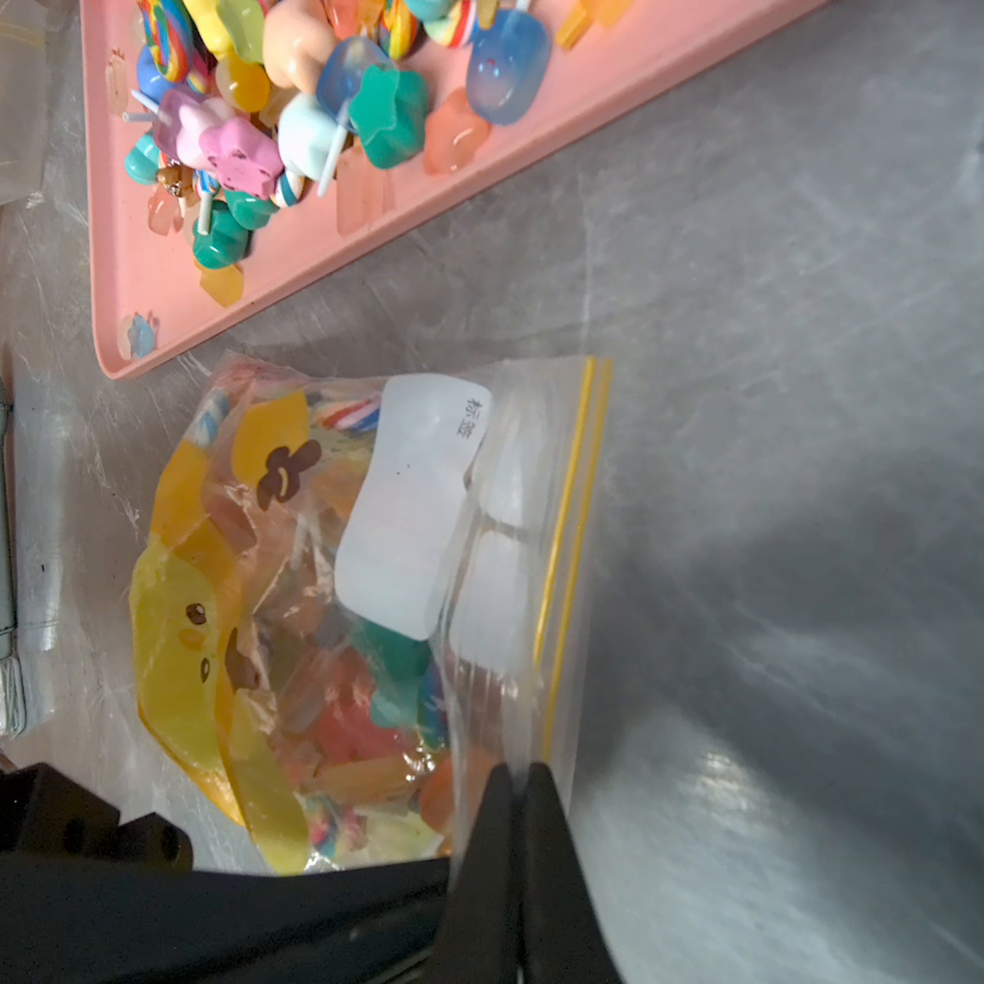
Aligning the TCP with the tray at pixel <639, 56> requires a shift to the right.
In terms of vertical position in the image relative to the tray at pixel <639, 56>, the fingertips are further down.
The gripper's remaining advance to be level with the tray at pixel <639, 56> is 80 mm.
